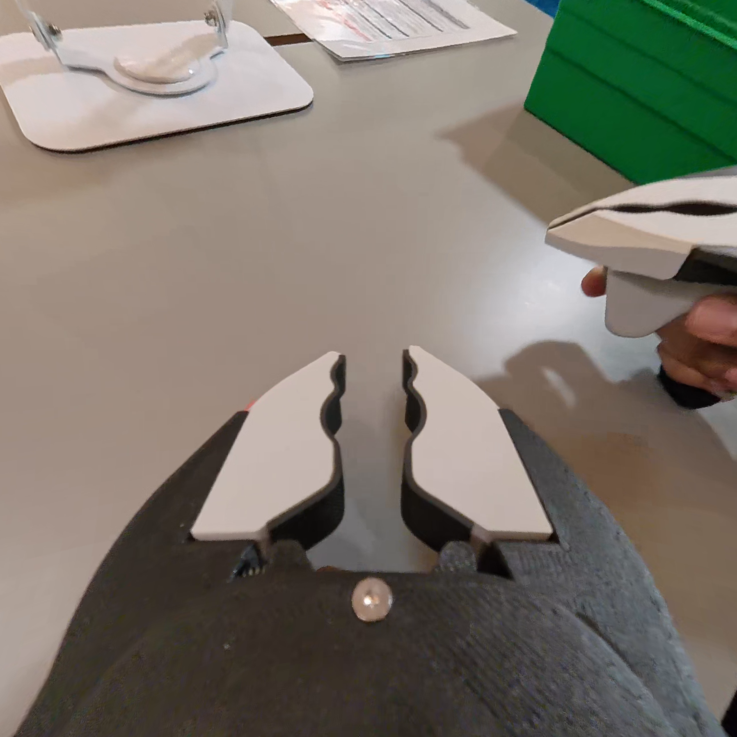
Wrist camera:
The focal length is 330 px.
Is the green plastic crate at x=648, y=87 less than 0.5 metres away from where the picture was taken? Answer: yes
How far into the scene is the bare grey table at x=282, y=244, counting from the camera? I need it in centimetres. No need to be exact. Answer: 23 centimetres
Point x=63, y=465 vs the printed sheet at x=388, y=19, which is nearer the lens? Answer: point x=63, y=465
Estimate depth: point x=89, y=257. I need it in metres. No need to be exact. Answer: 0.21 metres
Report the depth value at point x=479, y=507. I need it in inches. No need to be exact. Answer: 3 inches
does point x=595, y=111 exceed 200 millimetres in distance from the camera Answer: yes
